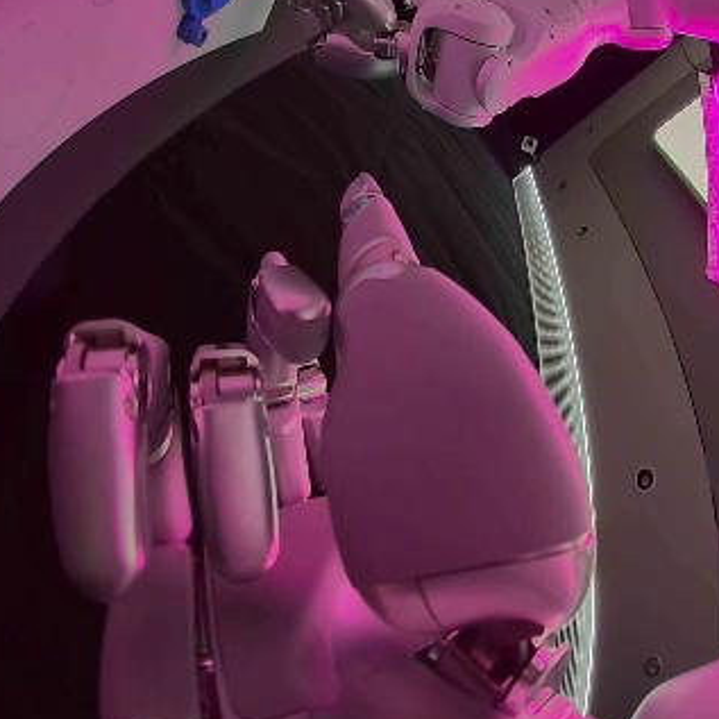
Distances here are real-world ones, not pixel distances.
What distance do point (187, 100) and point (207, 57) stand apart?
2.05 inches

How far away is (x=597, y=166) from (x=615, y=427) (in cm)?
167.7

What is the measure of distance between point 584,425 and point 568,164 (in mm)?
1868

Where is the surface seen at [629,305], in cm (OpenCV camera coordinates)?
(151.7, -19.7, 131.8)

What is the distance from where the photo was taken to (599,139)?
1.807m

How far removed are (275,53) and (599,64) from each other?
3067 mm

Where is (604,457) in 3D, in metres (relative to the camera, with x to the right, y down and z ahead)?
(1.189, 0.416, 1.207)

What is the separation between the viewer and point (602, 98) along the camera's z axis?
6.054ft

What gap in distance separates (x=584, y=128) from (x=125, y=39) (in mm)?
3235

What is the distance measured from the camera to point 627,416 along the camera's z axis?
117.2 cm

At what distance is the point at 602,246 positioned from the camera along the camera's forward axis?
5.166 ft

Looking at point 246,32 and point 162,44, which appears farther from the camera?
point 246,32

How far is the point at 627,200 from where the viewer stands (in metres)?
1.477

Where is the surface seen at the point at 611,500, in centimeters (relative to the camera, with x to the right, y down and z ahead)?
(116.5, 56.2, 111.1)

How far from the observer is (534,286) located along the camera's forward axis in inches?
77.23

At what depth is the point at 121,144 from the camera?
8.63 inches

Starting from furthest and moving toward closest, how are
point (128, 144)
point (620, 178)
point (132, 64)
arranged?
point (620, 178) → point (128, 144) → point (132, 64)

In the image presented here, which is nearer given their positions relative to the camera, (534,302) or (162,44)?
(162,44)

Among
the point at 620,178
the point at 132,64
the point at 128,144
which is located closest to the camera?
the point at 132,64

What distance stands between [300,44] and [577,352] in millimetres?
1811

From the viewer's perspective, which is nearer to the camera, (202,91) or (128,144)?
(128,144)

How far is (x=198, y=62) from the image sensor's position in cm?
24.9

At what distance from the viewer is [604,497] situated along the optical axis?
114.0cm
